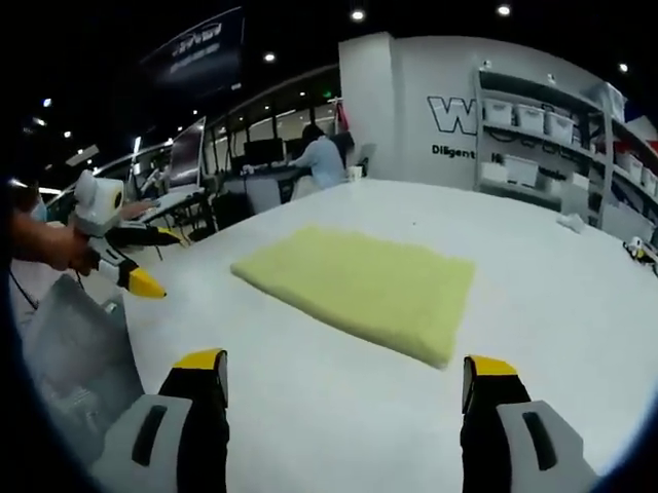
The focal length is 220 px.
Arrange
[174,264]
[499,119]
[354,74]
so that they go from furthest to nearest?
[354,74] → [499,119] → [174,264]

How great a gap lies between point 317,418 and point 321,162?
2199mm

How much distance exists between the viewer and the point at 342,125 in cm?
232.5

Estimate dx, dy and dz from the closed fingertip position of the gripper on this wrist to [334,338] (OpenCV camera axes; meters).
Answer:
(-0.018, 0.034, 0.099)

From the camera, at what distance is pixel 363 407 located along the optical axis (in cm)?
15.3

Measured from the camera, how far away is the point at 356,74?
198.4 cm

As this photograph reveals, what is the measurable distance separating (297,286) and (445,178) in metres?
2.56

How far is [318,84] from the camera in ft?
9.54

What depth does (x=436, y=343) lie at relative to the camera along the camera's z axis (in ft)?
0.66

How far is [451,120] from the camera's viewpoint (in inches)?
75.27

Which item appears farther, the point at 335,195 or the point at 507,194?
the point at 507,194

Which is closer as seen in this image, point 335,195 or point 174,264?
point 174,264

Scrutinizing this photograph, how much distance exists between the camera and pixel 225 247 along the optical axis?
0.47 m

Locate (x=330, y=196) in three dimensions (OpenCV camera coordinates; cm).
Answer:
(-4.0, -22.8, 80.3)

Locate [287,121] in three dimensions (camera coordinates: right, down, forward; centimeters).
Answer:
(-106.5, -267.9, 361.6)

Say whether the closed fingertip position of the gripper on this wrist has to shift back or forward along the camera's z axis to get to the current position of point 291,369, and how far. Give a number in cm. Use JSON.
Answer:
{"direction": "forward", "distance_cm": 6.4}

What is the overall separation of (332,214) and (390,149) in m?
2.09

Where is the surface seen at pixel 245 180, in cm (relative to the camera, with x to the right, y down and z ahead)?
(-112.9, -90.4, 227.5)

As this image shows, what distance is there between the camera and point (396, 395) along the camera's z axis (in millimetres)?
159

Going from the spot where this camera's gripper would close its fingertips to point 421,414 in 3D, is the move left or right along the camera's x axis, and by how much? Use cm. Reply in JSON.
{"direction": "right", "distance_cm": 5.5}

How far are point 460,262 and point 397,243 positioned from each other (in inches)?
5.05

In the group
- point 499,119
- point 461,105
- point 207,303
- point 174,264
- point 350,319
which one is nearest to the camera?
point 350,319

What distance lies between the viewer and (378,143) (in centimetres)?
229.6

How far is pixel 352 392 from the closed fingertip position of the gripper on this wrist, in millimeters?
76

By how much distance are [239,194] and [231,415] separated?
2.68 metres

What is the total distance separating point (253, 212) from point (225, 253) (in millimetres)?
2202

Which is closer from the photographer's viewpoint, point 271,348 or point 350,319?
point 271,348
